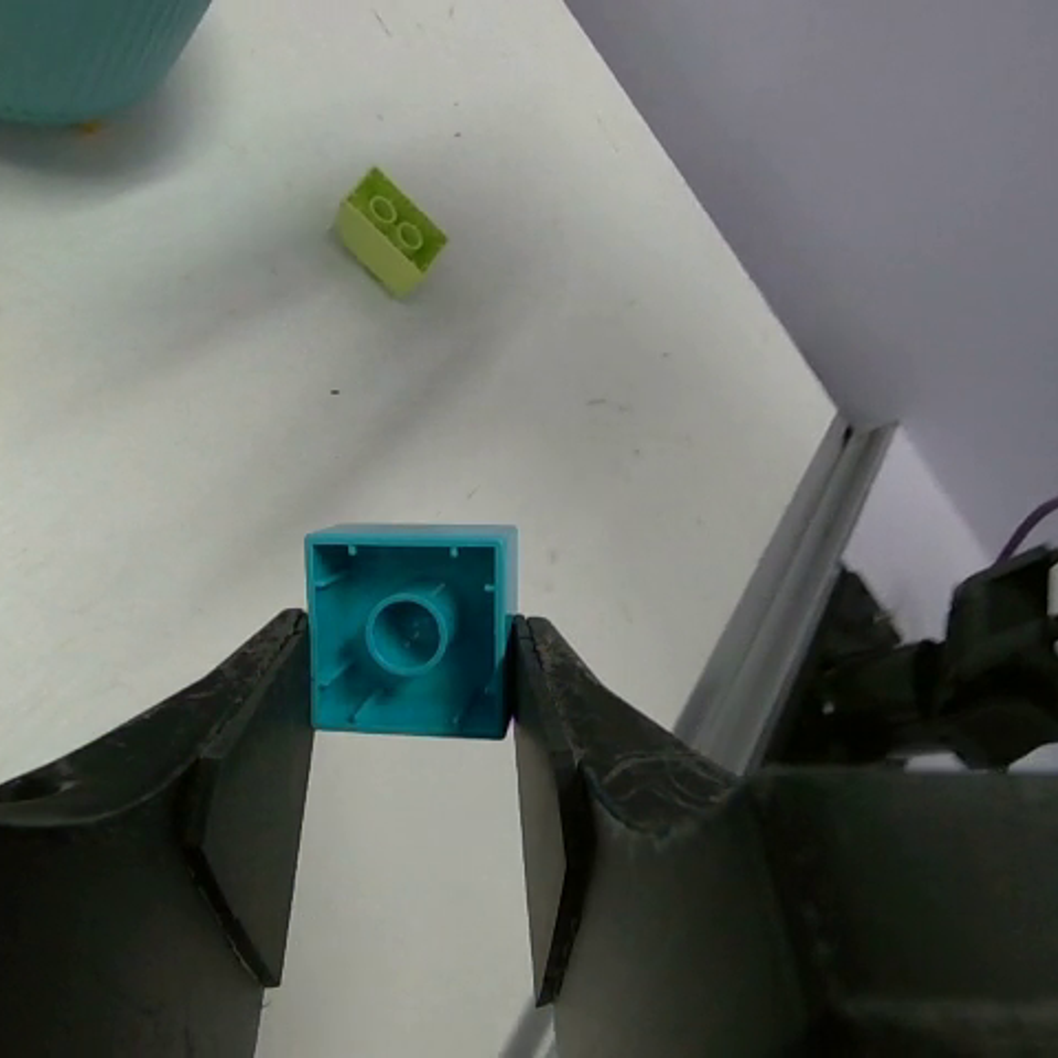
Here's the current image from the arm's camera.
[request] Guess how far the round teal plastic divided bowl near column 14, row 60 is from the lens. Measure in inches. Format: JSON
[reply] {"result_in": 10.4}
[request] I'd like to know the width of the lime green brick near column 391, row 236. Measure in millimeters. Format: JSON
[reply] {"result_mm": 46}
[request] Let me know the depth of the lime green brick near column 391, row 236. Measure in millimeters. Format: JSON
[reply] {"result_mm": 385}
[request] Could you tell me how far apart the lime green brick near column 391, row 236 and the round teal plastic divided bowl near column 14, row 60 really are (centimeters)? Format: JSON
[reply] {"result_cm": 16.3}
